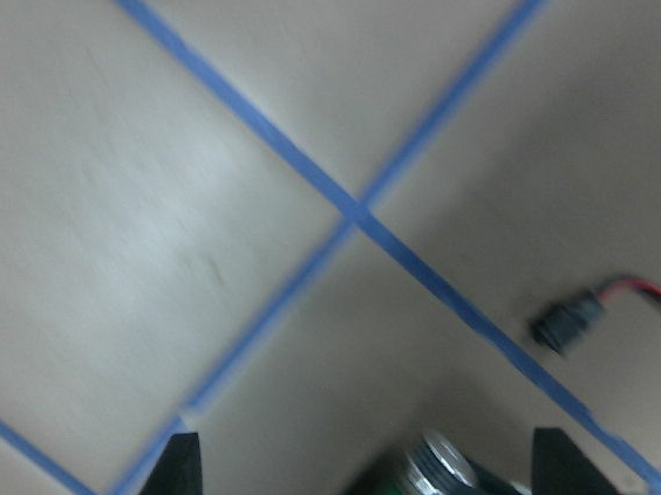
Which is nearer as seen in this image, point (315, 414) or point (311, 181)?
point (311, 181)

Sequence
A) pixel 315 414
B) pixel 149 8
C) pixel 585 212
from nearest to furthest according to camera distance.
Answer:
pixel 149 8
pixel 585 212
pixel 315 414

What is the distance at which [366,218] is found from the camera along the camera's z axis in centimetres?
29.6

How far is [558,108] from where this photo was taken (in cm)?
28.3

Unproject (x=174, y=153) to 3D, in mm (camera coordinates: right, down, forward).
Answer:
(-84, -50, 289)

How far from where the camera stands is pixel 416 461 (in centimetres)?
25.3

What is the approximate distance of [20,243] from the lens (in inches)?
11.80

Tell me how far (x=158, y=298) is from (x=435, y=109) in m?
0.184

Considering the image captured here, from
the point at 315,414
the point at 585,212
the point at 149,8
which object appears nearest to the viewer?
the point at 149,8

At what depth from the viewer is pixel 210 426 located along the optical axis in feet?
1.055

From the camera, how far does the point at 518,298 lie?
305 mm

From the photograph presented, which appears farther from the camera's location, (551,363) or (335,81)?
(551,363)

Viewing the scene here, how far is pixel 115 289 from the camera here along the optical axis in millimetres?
305

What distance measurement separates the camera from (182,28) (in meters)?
0.276

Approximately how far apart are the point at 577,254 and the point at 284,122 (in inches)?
6.85

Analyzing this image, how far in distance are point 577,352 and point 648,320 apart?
43 mm

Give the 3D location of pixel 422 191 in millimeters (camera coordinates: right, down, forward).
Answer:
(49, -30, 293)

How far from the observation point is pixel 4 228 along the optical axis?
0.298 meters

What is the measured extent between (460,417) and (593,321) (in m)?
0.093

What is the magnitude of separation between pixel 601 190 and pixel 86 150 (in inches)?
10.86

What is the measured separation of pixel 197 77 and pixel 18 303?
0.165 metres

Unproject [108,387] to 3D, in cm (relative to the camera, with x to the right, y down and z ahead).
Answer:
(-13.1, 8.3, 31.8)
